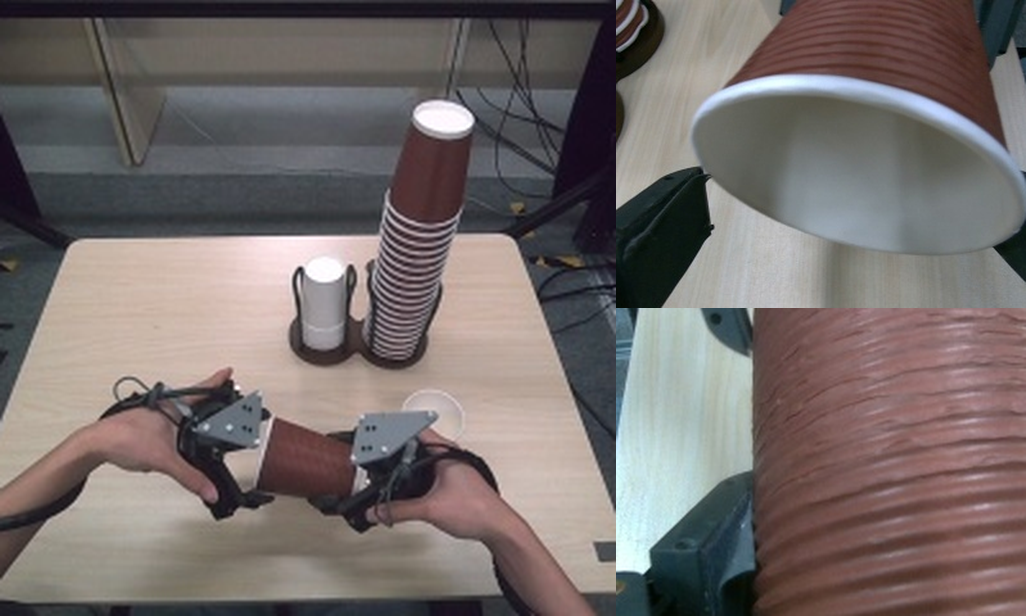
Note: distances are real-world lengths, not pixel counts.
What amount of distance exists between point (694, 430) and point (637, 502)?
0.154 feet

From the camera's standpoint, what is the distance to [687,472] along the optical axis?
210 mm

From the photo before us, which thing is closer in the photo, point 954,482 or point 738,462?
point 954,482

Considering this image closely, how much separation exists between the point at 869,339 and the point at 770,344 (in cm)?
2.3

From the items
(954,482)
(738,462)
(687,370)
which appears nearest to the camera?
(954,482)

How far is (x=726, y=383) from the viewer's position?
249 millimetres

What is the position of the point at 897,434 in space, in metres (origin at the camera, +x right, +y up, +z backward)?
(0.011, 0.004, -0.056)

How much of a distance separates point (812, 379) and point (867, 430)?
0.54 inches

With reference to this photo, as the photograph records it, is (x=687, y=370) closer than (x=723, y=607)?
No

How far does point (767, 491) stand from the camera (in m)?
0.072

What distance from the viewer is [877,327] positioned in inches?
2.36

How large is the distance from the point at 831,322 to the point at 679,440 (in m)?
0.175

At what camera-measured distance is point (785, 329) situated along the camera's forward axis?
7.2 centimetres

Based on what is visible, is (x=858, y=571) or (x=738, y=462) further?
(x=738, y=462)

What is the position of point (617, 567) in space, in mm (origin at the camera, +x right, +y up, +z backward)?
(-82, -43, -181)

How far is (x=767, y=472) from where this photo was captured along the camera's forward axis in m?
0.073

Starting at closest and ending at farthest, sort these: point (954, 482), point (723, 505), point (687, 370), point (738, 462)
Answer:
1. point (954, 482)
2. point (723, 505)
3. point (738, 462)
4. point (687, 370)

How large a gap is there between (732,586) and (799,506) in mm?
19

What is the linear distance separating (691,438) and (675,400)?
31 mm

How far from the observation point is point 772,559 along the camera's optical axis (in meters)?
0.067

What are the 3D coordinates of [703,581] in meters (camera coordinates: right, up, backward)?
(-0.017, -0.018, -0.064)

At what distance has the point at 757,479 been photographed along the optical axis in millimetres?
78

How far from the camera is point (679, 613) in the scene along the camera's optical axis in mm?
65
